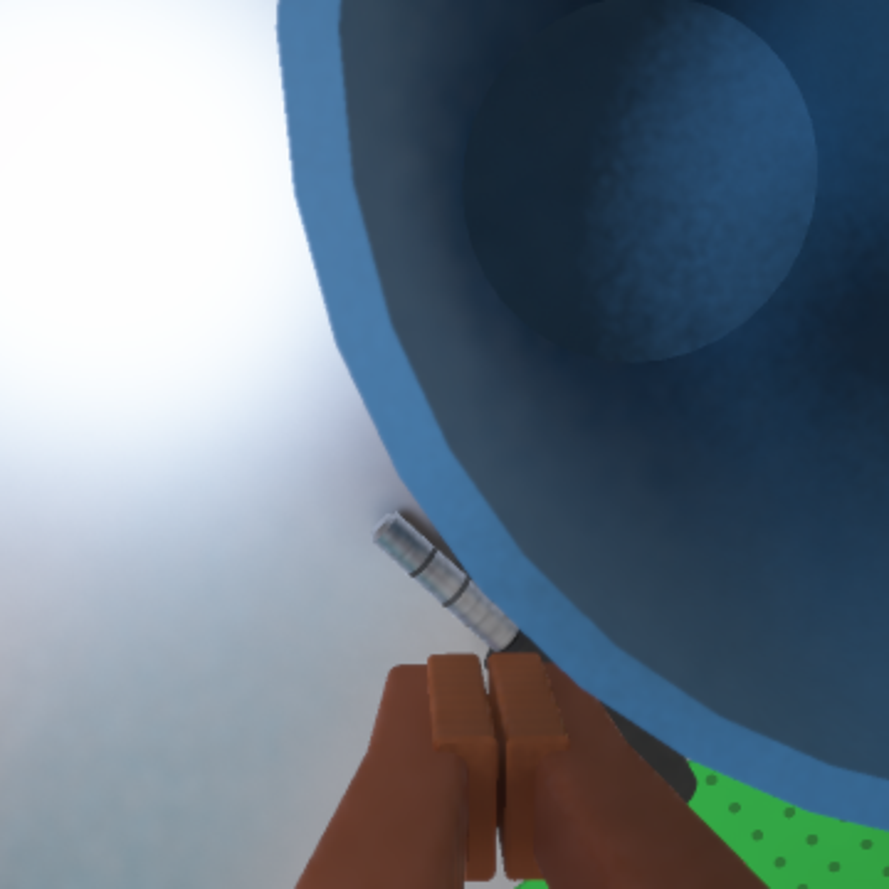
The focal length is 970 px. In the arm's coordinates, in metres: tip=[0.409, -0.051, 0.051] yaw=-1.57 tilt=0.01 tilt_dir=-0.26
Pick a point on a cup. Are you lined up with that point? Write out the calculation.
Cup: pixel (796, 374)
Where the gripper would land: (459, 592)
Gap right in the image ≈ 0.044 m
Gap up in the image ≈ 0.038 m
Image right, in the arm's axes = (cos(yaw), sin(yaw)) = (cos(-1.57), sin(-1.57)) = (0.001, -1.000)
Image up, in the arm's axes = (-sin(yaw), cos(yaw)) = (1.000, 0.001)
Move = gap right * image right + gap up * image up = 0.044 * (0.001, -1.000) + 0.038 * (1.000, 0.001) = (0.038, -0.044) m
New position = tip + move = (0.409, -0.051) + (0.038, -0.044) = (0.447, -0.095) m
Distance to move = sqrt(0.038^2 + (-0.044)^2) = 0.058 m
Lined up (within 0.02 m)? 0.058 >= 0.02, so no
